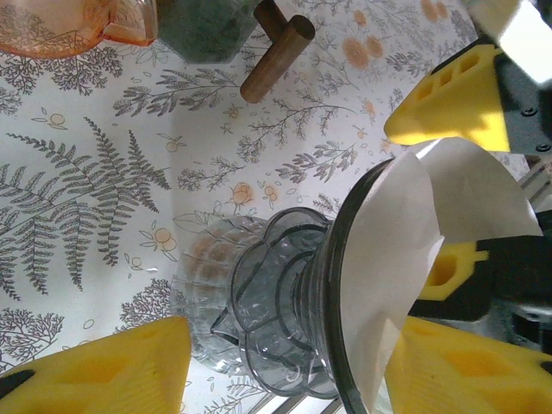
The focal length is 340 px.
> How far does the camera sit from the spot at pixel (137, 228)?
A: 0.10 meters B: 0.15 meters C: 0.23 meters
C
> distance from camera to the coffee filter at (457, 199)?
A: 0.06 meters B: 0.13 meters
B
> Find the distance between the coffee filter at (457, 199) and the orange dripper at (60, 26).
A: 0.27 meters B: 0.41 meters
A
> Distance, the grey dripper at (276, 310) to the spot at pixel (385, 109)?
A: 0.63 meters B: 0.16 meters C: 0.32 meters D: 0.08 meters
C
